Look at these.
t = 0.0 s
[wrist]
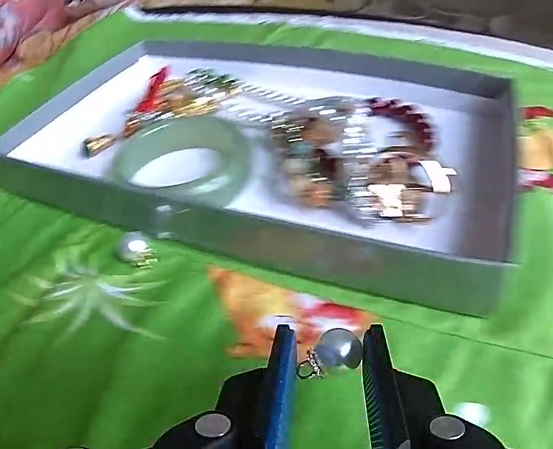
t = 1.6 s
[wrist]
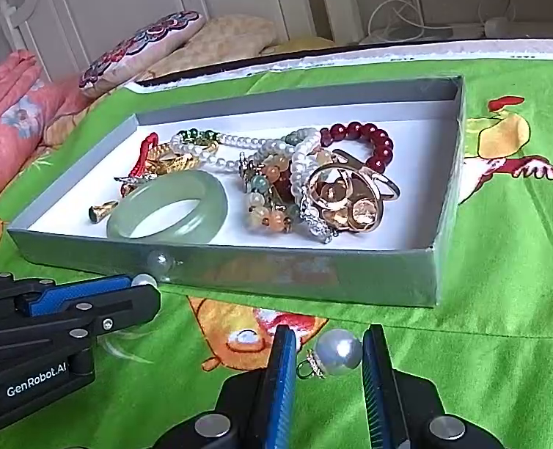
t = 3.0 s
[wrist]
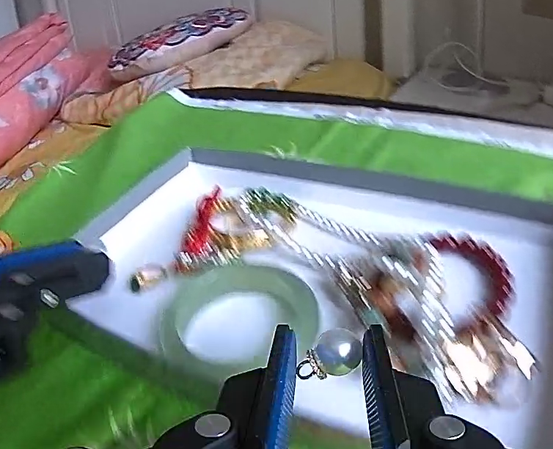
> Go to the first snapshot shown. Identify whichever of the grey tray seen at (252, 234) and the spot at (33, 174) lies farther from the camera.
the spot at (33, 174)
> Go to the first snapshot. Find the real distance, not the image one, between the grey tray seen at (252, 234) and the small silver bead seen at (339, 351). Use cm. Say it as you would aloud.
seven centimetres
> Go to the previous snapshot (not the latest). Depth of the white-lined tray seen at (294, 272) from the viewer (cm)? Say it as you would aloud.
nineteen centimetres
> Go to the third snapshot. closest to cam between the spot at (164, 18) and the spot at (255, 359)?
the spot at (255, 359)
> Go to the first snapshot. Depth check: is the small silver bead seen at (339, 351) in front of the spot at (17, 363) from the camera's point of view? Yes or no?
yes
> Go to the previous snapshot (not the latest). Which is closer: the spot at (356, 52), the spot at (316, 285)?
the spot at (316, 285)
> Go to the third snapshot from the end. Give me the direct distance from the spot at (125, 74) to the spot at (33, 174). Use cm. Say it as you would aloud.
fifteen centimetres
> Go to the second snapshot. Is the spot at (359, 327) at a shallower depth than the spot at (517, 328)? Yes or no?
no
